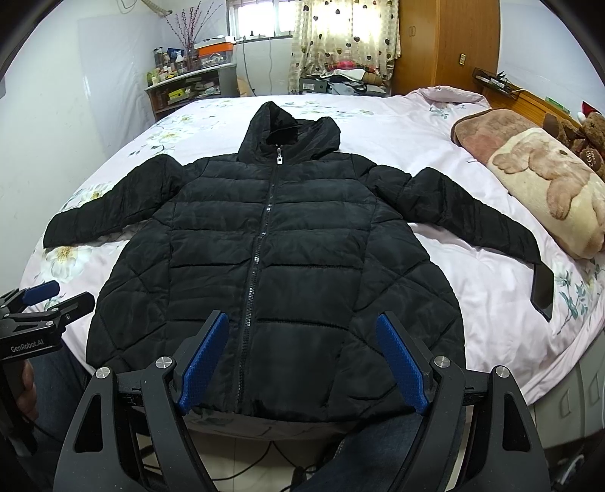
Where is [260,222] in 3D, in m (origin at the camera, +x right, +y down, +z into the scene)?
(-0.062, -0.048, 0.351)

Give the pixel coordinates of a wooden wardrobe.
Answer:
(450, 42)

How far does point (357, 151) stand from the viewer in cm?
56.8

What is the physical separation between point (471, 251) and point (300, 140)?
43.7cm

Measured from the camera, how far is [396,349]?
87 mm

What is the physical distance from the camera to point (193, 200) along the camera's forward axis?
385 millimetres

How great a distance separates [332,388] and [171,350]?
0.584 ft

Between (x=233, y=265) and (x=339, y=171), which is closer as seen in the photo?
(x=233, y=265)

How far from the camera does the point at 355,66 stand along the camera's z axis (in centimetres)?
135.1

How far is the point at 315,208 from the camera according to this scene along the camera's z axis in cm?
36.6

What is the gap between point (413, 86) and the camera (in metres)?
1.20

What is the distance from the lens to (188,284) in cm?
27.4

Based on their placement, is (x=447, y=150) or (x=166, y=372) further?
(x=447, y=150)

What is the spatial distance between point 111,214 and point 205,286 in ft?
1.04

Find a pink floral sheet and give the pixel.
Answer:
(473, 295)

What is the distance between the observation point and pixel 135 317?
0.23 metres

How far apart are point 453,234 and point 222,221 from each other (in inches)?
15.63

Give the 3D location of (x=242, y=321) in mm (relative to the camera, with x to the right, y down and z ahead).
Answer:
(-63, 72, 238)

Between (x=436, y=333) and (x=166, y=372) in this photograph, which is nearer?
(x=166, y=372)

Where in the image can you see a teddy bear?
[590, 133]

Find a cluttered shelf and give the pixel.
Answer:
(185, 89)
